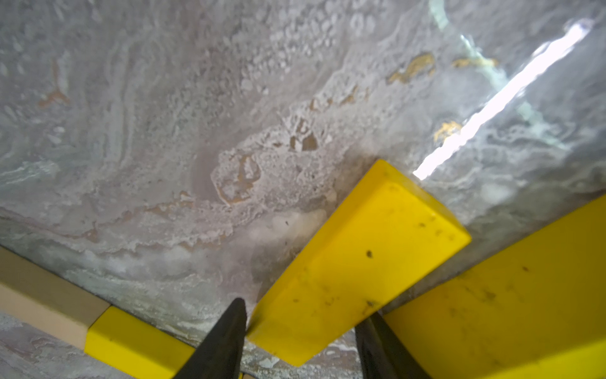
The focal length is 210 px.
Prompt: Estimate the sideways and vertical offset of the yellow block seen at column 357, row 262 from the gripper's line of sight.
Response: 17 mm to the right, 39 mm up

